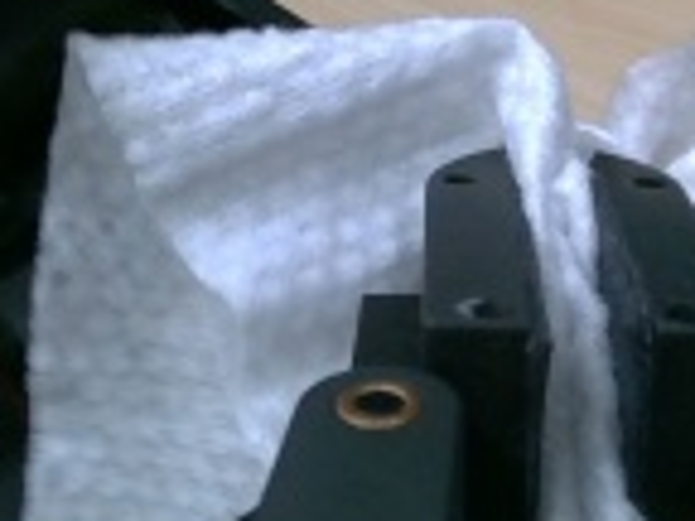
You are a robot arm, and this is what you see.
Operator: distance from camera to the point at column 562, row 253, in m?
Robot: Roughly 0.095 meters.
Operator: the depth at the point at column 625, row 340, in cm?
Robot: Close to 8.3 centimeters.
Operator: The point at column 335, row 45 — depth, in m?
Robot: Somewhere near 0.123 meters.
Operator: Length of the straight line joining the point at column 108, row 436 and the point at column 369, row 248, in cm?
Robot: Around 3.3 centimeters, point to point.
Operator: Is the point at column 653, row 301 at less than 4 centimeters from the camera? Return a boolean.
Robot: False
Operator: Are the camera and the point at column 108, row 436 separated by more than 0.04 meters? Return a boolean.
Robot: True
